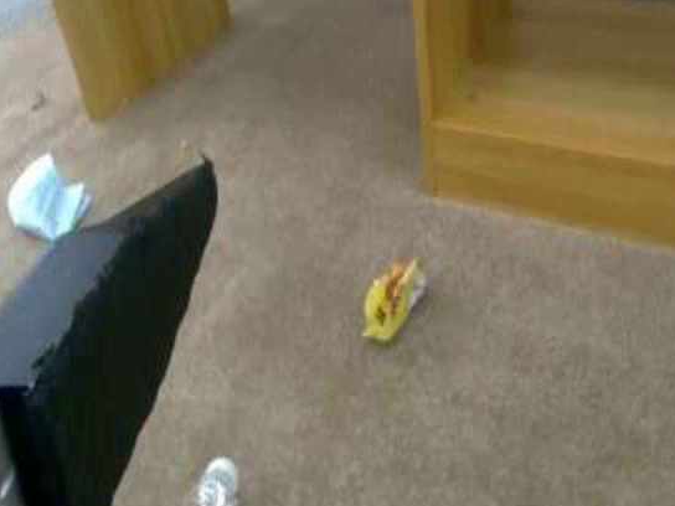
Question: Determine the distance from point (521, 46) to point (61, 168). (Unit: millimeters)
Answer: 780 mm

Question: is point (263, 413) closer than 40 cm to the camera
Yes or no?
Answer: No

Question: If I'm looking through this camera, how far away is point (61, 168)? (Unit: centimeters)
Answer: 107.6 cm

